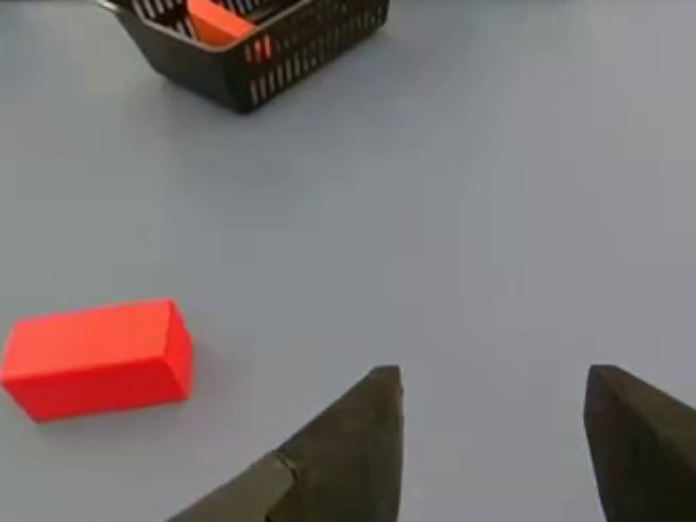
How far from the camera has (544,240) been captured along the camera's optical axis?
1.004 feet

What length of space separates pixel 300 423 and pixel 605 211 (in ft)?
0.568

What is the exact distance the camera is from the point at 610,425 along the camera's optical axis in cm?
8.9

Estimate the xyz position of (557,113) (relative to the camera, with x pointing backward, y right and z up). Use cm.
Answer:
(-37.3, 11.7, 8.2)

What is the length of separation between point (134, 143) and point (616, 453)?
360 millimetres

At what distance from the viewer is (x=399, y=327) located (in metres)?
0.283

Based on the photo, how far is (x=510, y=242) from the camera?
0.309m

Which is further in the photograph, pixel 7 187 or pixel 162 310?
pixel 7 187

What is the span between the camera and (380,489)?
81 millimetres

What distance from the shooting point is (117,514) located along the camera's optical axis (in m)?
0.243

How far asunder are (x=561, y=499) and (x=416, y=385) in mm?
68

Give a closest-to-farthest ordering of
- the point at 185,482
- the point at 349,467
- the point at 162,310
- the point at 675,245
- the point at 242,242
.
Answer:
the point at 349,467
the point at 185,482
the point at 162,310
the point at 675,245
the point at 242,242

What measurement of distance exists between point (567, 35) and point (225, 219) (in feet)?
0.822

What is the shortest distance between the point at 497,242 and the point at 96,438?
18.4 centimetres

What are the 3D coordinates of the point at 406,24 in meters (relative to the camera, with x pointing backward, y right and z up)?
(-0.460, 0.040, 0.158)

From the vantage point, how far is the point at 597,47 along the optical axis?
0.415m

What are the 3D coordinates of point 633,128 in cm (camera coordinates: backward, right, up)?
(-35.6, 15.4, 7.2)

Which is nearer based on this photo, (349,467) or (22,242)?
(349,467)

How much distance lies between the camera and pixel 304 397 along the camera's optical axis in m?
0.265

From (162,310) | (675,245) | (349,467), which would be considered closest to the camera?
(349,467)

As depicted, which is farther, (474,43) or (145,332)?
(474,43)

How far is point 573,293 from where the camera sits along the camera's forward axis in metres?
0.283

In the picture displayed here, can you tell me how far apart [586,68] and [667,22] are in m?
0.081
